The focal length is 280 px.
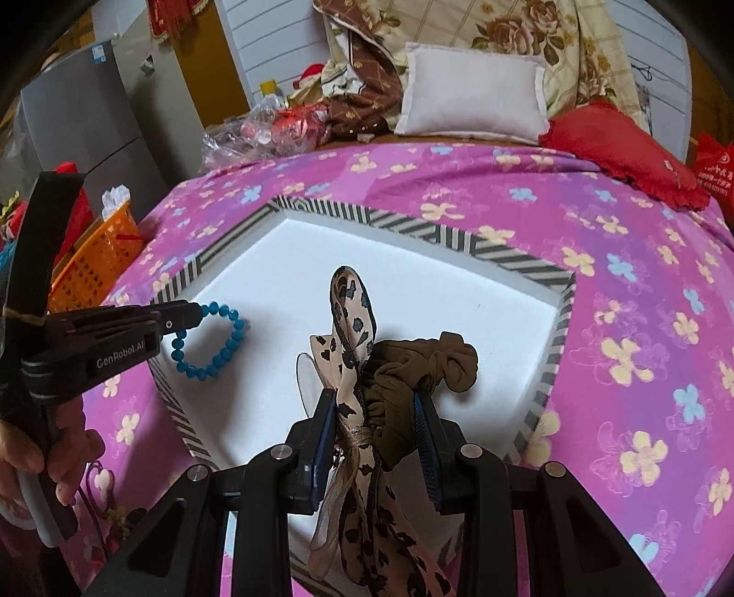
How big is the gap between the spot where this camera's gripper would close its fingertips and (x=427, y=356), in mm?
34

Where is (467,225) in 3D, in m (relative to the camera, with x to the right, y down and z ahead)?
(0.099, -0.101, 0.261)

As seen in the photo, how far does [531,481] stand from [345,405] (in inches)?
2.96

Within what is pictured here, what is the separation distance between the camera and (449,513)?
0.06 metres

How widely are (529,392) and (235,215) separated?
46.6 cm

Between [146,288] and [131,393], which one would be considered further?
[146,288]

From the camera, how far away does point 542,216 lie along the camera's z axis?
0.26 m

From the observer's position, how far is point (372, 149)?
1.556ft

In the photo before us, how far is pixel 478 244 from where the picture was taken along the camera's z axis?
0.19 meters

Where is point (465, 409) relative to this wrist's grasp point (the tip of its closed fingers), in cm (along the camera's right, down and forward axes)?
(5.4, 1.1, 2.2)

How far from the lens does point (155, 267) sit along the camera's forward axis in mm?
375

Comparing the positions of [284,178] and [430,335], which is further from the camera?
[284,178]

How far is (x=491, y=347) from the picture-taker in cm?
17.1

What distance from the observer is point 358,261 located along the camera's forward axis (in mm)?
247

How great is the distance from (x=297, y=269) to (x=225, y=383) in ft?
0.41

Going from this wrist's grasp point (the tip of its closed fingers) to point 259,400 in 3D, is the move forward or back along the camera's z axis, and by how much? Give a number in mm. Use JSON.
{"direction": "forward", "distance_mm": 51}

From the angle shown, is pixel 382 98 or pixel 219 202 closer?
pixel 219 202

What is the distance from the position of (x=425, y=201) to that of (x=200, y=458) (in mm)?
327

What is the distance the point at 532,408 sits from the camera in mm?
119

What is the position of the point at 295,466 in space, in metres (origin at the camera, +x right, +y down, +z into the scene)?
(-0.021, 0.040, 0.072)

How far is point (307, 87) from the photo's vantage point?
663mm

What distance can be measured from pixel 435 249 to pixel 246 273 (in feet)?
0.64

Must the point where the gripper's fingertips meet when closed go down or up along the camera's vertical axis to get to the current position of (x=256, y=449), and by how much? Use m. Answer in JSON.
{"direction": "down", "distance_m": 0.042}

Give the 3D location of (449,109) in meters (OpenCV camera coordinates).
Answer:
(0.200, -0.543, 0.533)

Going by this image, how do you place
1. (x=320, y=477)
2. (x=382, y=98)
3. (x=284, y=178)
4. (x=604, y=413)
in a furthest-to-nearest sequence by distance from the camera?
(x=382, y=98), (x=284, y=178), (x=604, y=413), (x=320, y=477)

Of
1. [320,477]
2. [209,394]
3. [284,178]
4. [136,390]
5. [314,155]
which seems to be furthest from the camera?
[314,155]

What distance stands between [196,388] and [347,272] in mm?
169
